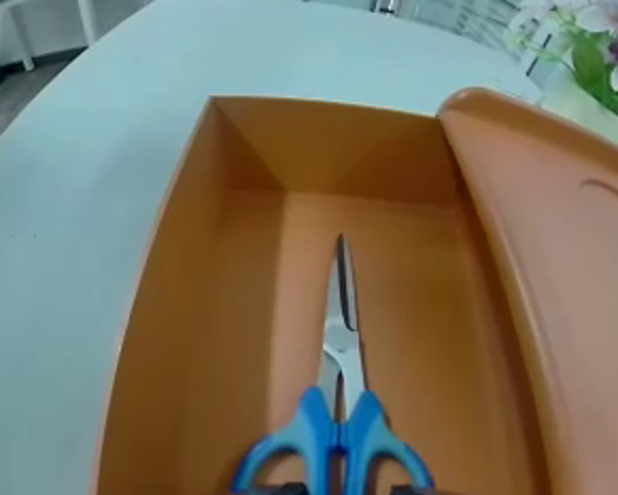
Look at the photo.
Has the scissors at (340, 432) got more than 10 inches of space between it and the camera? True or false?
False
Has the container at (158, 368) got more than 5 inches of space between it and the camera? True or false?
False
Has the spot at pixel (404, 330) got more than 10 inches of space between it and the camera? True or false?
False
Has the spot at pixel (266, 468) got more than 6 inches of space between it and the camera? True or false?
False
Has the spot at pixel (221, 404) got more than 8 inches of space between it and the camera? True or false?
False
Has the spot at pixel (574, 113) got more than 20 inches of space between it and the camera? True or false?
False
